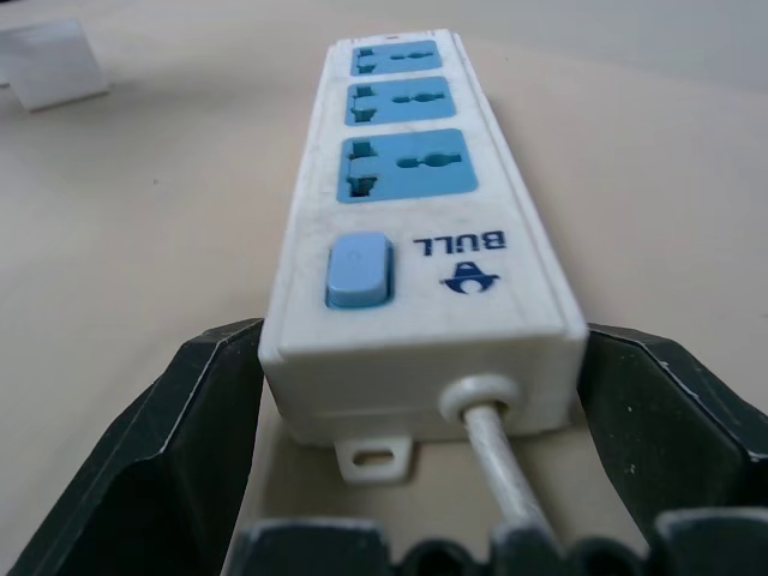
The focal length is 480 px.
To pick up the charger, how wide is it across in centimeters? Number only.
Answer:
5.8
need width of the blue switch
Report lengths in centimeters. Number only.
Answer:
1.1
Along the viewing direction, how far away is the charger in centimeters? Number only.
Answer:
7.9
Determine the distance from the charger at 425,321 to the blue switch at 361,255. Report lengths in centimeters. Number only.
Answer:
1.8
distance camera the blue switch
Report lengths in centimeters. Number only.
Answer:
8.8
